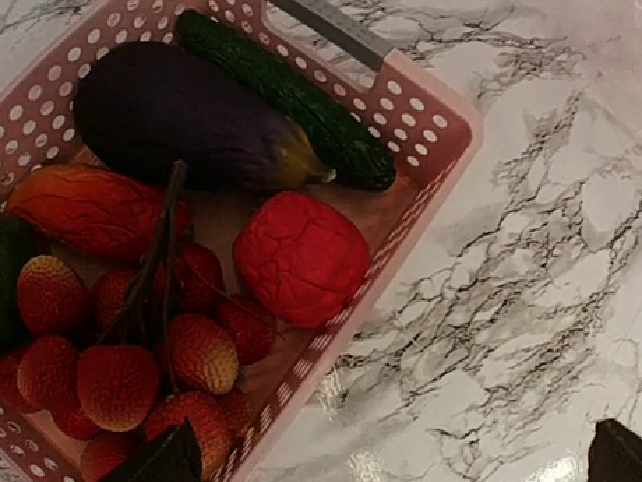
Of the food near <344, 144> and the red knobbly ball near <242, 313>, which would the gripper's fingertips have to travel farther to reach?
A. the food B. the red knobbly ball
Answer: A
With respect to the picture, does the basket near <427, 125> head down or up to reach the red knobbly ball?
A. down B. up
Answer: A
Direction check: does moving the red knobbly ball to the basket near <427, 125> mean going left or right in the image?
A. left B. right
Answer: B
